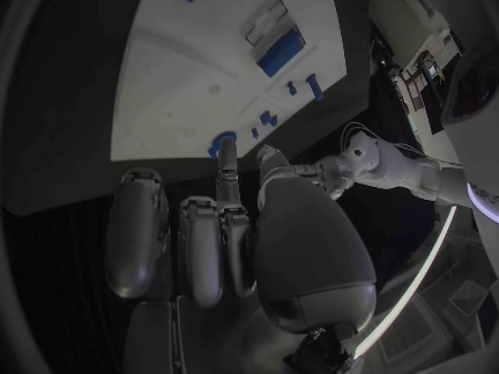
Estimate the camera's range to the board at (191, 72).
179 mm
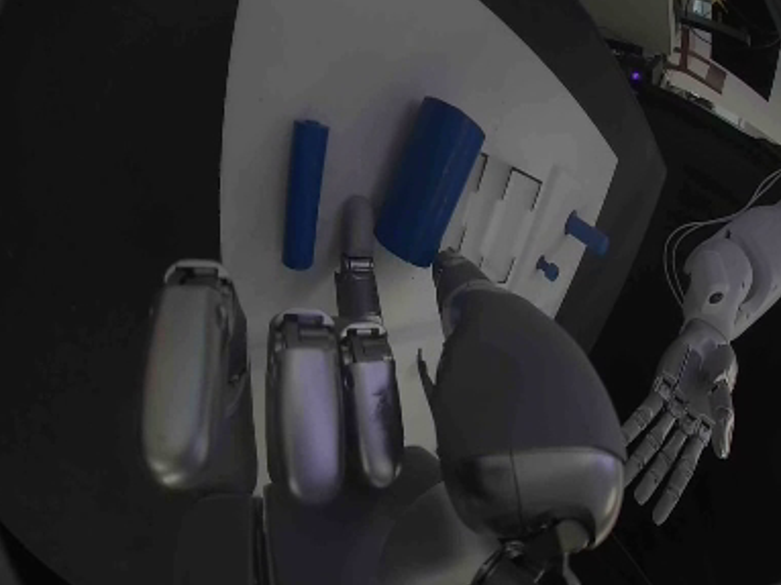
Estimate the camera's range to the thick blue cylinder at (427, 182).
113 mm
